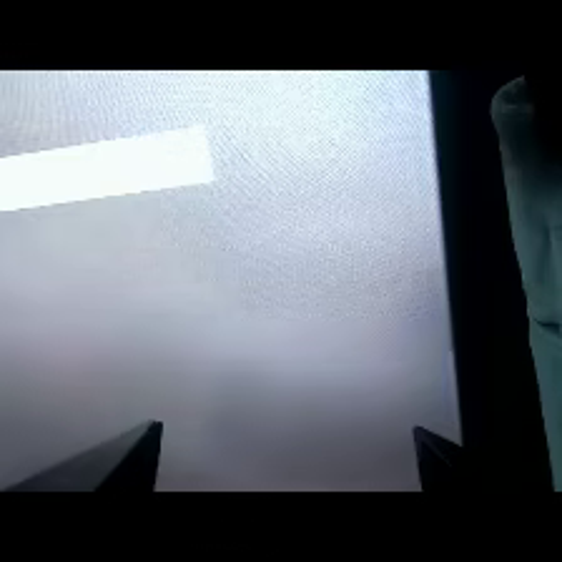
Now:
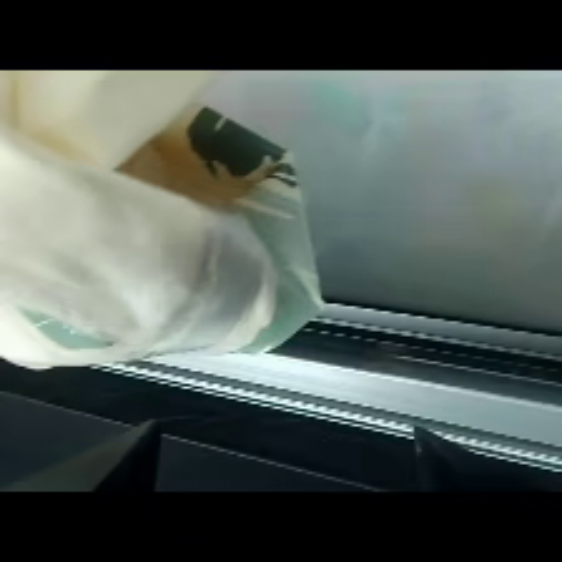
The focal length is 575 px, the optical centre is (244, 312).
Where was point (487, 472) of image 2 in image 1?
on the gripper
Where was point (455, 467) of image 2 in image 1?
on the gripper
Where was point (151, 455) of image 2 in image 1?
on the gripper
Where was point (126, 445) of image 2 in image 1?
on the gripper
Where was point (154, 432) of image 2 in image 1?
on the gripper
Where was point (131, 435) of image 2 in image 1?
on the gripper
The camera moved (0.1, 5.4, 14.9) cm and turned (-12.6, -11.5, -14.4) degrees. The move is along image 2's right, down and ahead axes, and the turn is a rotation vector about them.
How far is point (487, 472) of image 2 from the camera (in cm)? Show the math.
Match in image 1: it moves with the camera, so can't triangulate
Estimated depth ≈ 12.7 cm
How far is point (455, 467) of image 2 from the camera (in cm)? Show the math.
Match in image 1: it moves with the camera, so can't triangulate
Estimated depth ≈ 13.2 cm
